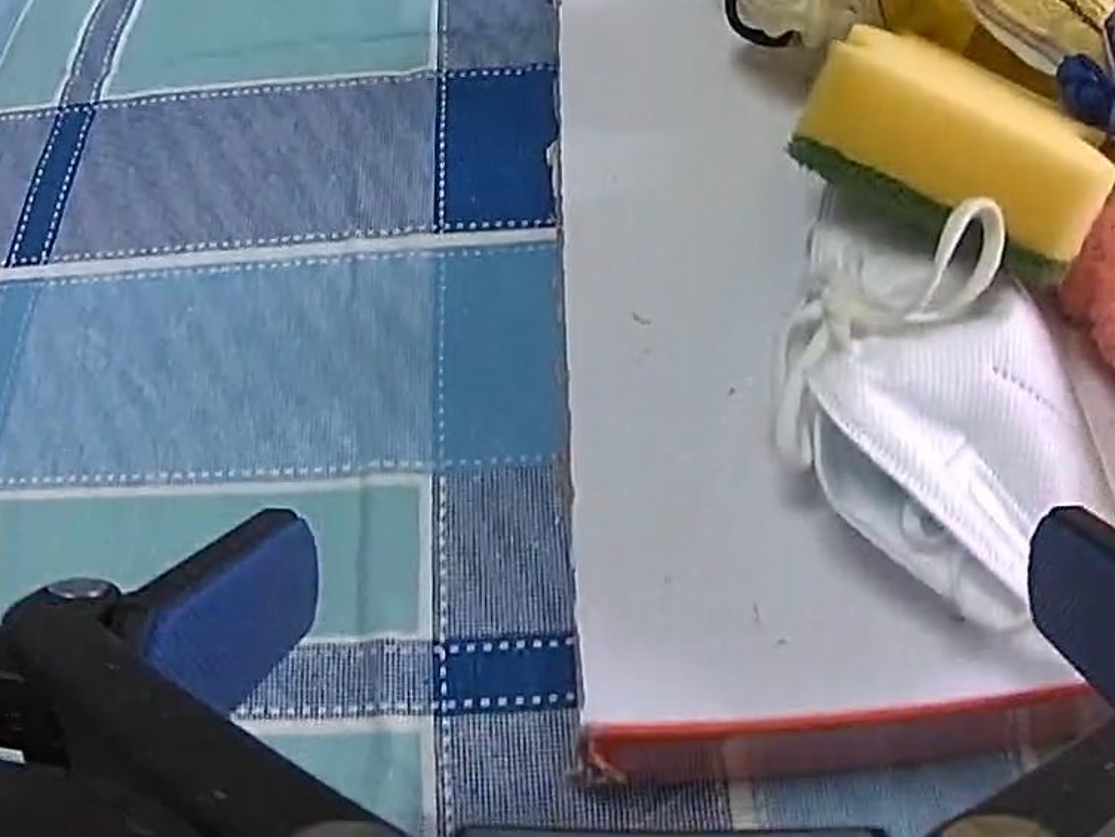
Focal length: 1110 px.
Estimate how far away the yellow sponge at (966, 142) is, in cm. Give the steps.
Physical span: about 6.9 cm
Edges: (816, 75), (1104, 204)
Span in pixels = sqrt((1104 - 816)^2 + (204 - 75)^2) = 316 px
Depth = focal length * physical span / span in pixels = 1110 * 6.9 / 316 = 24.2 cm
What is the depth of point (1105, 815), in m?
0.062
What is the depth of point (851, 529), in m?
0.247
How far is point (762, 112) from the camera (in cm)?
33.8
